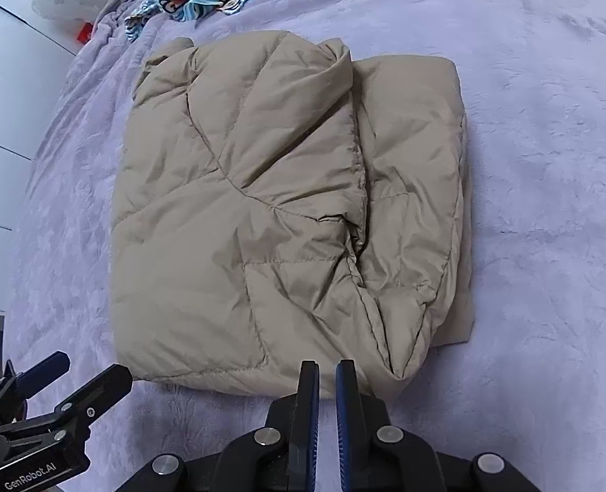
Q1. The surface at <430, 42> vs the surface at <338, 13>, which is nearer the lens?
(1) the surface at <430, 42> (2) the surface at <338, 13>
A1. 1

Q2. At what distance from the camera does the surface at <168, 61> appear?
(1) 26.5 cm (2) 15.3 cm
A2. 1

Q3. What's the range from the camera to the surface at <146, 332>?
(1) 7.6 cm (2) 4.8 cm (3) 11.8 cm (4) 18.5 cm
A3. 4

